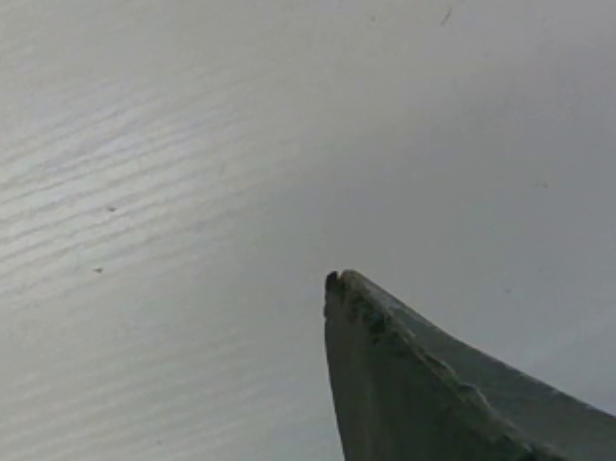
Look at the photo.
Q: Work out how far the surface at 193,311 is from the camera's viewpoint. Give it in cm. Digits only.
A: 27.4
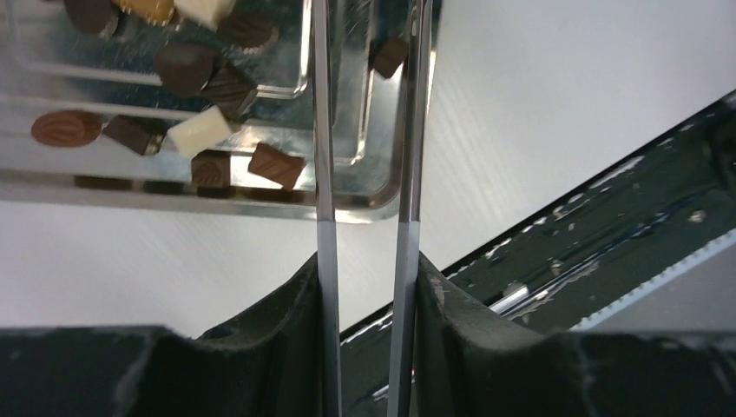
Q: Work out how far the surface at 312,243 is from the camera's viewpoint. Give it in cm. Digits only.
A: 29.2
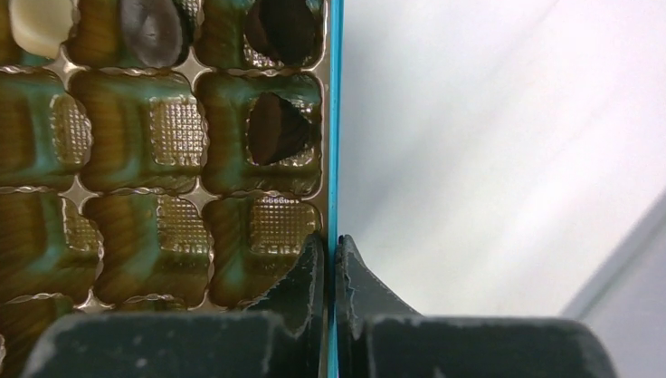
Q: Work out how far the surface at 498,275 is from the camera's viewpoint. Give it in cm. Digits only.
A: 27.2
